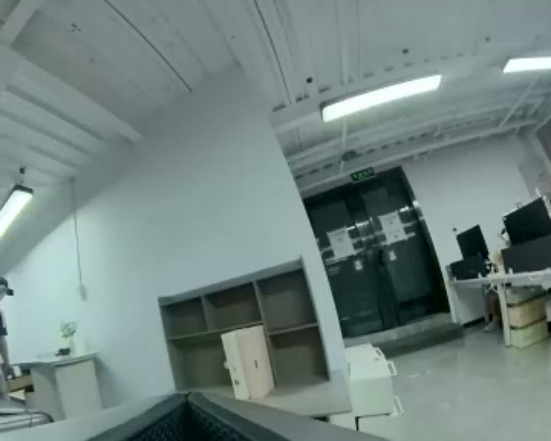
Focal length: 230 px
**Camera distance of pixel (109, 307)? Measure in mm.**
Around 1376 mm.

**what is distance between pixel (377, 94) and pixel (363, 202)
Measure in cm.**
That's roughly 222.9 cm.

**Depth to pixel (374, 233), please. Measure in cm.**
About 380.1 cm from the camera.

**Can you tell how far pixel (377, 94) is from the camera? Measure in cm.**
I'd say 192.9 cm.

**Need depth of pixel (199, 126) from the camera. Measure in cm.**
About 164.2 cm.

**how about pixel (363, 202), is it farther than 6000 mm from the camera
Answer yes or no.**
No.

